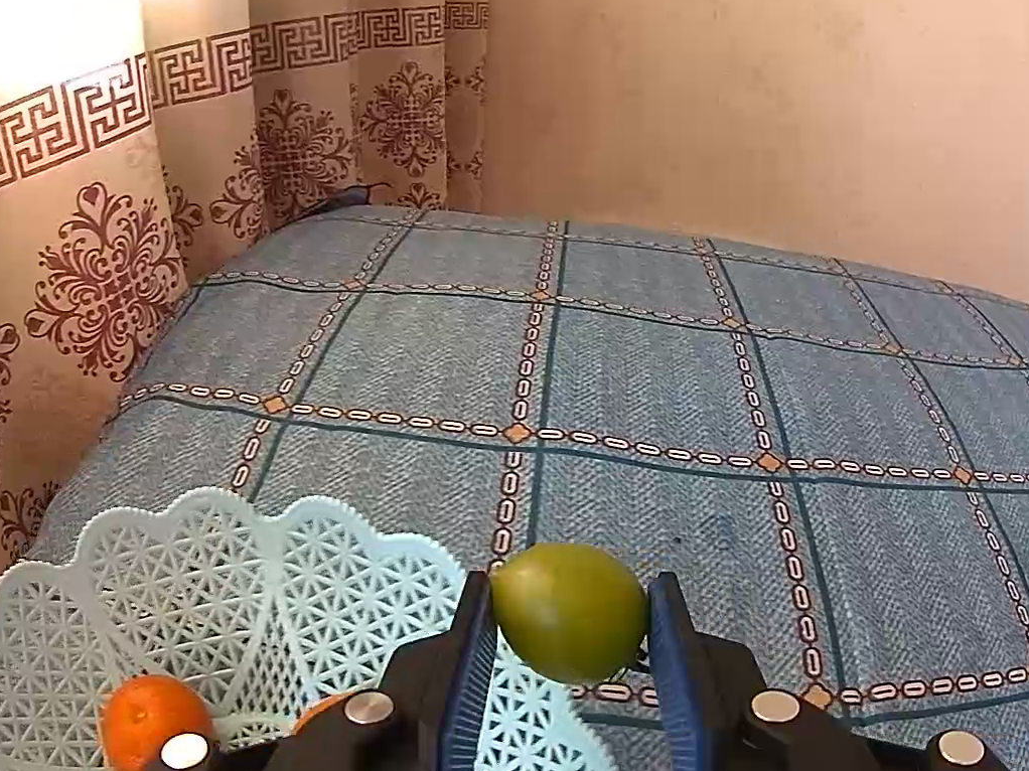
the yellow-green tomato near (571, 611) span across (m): 0.026
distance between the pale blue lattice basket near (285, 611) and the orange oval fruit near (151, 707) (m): 0.059
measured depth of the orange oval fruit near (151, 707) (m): 0.144
